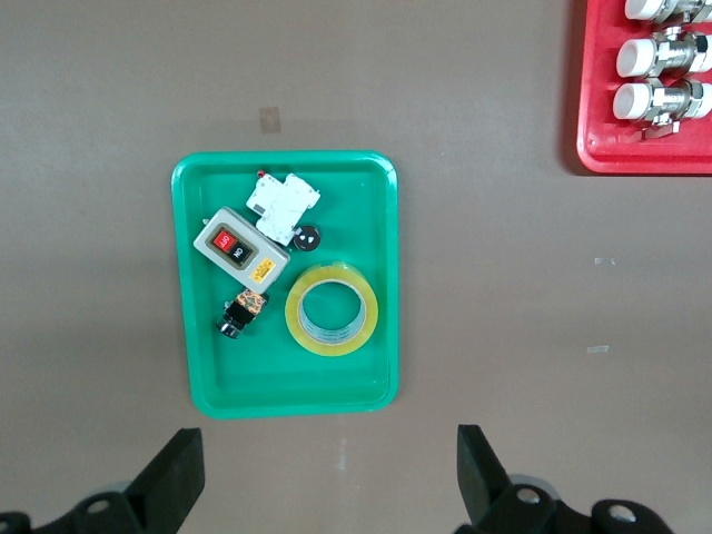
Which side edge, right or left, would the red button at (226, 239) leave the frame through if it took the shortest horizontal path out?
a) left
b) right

a)

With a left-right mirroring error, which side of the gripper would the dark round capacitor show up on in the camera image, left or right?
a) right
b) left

a)

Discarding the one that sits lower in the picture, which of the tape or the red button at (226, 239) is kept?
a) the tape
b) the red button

b)

